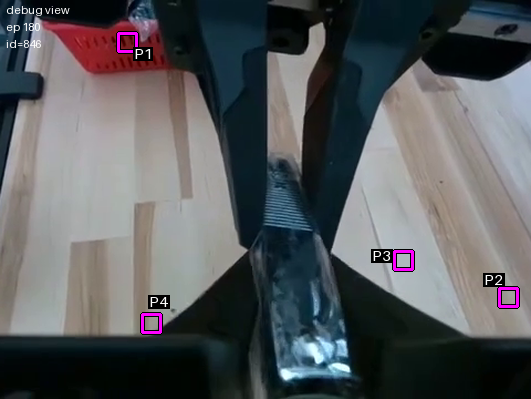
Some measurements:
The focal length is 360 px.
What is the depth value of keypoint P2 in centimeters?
approx. 25.8 cm
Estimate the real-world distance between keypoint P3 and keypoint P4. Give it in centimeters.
approx. 18.1 cm
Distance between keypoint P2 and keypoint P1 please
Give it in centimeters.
approx. 34.8 cm
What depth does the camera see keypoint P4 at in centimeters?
approx. 22.8 cm
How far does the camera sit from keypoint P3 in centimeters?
approx. 26.4 cm
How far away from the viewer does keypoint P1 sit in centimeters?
approx. 28.9 cm
